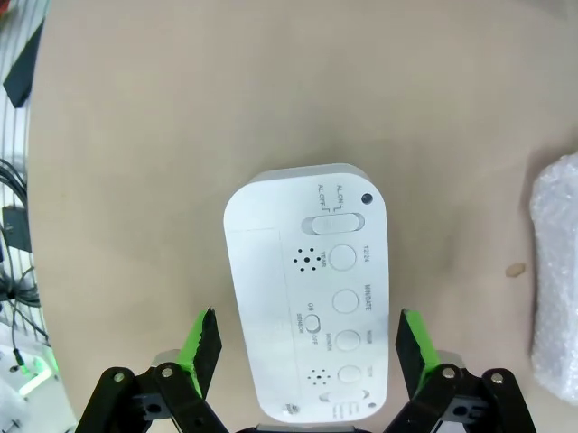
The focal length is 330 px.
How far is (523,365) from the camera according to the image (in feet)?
0.626

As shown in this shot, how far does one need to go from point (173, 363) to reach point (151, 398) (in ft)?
0.049

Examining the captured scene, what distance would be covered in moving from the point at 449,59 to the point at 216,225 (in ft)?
0.544

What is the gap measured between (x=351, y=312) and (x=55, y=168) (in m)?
0.218

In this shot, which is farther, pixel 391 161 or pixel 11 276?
pixel 11 276

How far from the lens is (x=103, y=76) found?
0.572 ft

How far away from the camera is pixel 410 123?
0.538 feet

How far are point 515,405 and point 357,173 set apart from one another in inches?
4.13

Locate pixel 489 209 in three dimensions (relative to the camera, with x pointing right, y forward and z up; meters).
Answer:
(0.119, 0.169, 0.009)

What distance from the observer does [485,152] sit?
16.2 cm

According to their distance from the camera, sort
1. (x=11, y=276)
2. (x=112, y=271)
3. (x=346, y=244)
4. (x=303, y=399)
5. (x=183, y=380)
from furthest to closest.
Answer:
(x=11, y=276) > (x=112, y=271) > (x=303, y=399) > (x=346, y=244) > (x=183, y=380)

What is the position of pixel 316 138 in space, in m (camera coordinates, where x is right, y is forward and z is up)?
(0.015, 0.172, 0.046)

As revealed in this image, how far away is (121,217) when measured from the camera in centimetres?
19.5

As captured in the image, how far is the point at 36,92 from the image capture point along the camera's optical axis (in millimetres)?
181

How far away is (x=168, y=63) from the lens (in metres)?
0.169

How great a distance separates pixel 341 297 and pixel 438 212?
8.0cm

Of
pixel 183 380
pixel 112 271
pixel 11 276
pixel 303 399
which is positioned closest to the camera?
pixel 183 380

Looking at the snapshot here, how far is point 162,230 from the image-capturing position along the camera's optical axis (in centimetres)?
19.3

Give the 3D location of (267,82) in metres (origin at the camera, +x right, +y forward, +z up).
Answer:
(-0.011, 0.167, 0.077)

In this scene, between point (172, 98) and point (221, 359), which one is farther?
point (221, 359)

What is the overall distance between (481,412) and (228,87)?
0.190 meters

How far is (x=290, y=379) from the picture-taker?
0.154 m

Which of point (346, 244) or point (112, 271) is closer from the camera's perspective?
point (346, 244)
